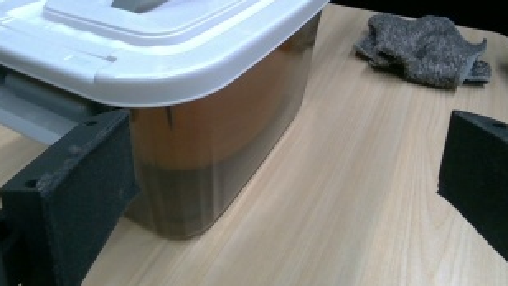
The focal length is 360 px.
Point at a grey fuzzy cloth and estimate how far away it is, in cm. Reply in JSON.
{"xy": [419, 48], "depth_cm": 41.2}
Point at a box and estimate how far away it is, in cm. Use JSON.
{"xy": [167, 33], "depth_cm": 17.4}
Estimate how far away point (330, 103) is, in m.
0.36
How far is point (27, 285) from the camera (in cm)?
6.1
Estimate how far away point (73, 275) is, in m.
0.07
